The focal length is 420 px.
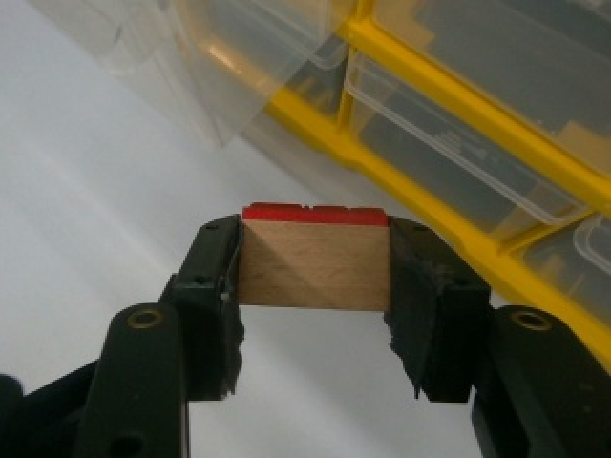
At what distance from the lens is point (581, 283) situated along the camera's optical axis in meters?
0.220

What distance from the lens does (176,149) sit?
29.5 cm

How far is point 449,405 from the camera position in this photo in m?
0.250

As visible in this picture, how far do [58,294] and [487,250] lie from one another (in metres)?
0.272

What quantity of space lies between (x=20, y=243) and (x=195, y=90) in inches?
9.09

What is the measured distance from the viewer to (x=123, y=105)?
0.999 ft

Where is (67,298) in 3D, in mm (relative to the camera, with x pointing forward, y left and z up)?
(263, 158, -46)

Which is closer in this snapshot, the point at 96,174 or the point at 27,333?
the point at 27,333

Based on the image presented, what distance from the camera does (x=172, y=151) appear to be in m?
0.294

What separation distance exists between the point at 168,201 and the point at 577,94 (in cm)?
23.3

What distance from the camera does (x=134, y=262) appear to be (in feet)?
0.888

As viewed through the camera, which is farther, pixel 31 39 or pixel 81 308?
pixel 31 39

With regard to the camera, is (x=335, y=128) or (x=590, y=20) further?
(x=335, y=128)

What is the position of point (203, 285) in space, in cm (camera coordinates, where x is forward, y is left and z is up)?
(6.5, 1.6, -0.9)

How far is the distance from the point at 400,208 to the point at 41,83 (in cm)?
29.1

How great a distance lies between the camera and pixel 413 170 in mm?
251

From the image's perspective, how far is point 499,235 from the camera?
0.240 metres
